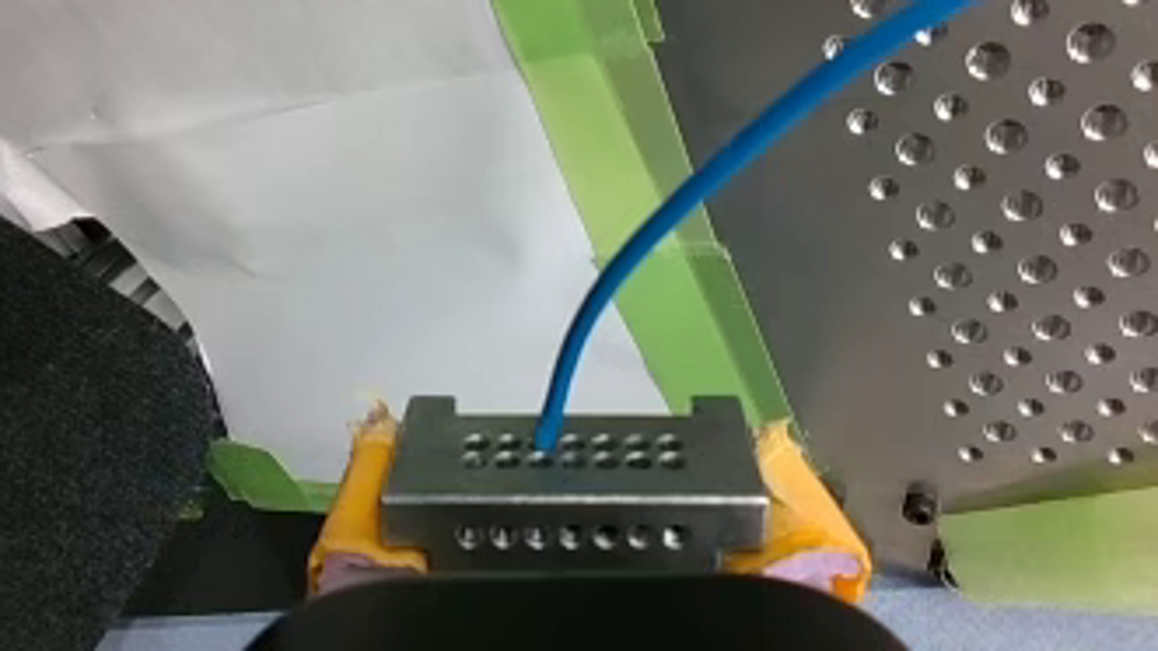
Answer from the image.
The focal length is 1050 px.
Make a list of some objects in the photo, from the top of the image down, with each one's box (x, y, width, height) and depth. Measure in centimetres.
- white paper sheet: [35, 74, 630, 406]; 36.5 cm
- green masking tape: [206, 438, 130, 73]; 54.9 cm

